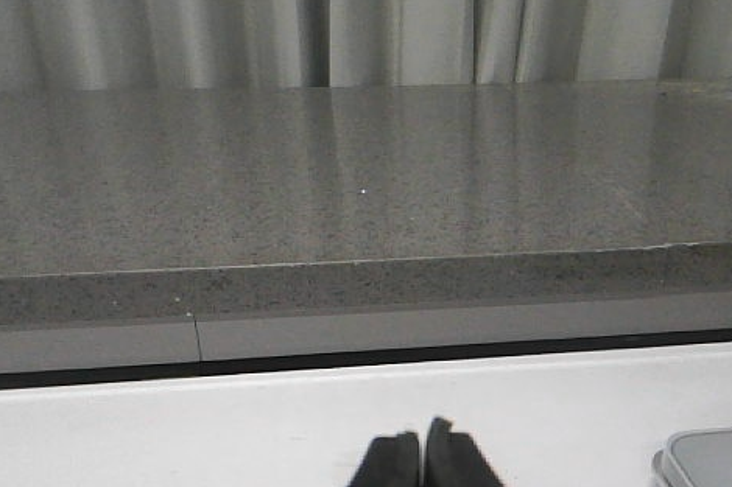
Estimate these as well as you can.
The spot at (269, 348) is 20 mm above the table.
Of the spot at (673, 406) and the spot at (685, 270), the spot at (673, 406) is lower.
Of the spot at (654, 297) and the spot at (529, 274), the spot at (654, 297) is lower.
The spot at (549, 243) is 96 mm above the table.
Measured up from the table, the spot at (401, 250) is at 95 mm.
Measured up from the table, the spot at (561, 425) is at 0 mm.
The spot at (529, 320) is 29 mm above the table.
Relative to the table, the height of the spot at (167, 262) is 95 mm.
